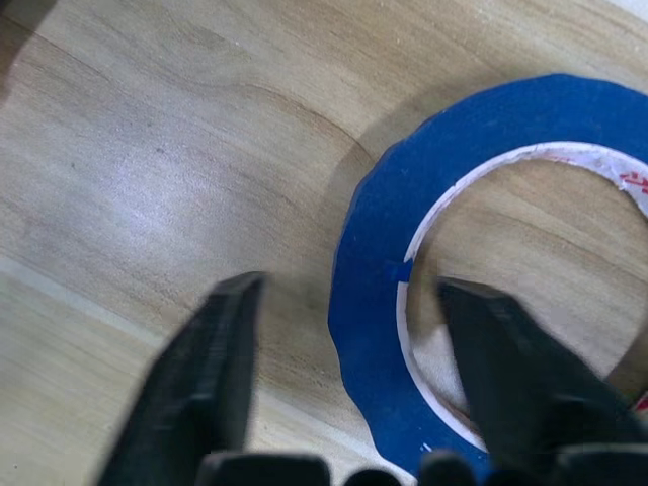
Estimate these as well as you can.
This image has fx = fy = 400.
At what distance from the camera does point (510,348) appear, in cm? It's about 7.3 centimeters away.
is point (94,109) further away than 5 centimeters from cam Yes.
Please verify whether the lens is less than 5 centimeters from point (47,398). No.
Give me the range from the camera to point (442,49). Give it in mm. It's roughly 110 millimeters from the lens.
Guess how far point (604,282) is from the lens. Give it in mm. Close to 113 millimeters.
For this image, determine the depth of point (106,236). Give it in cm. 11.4 centimeters.
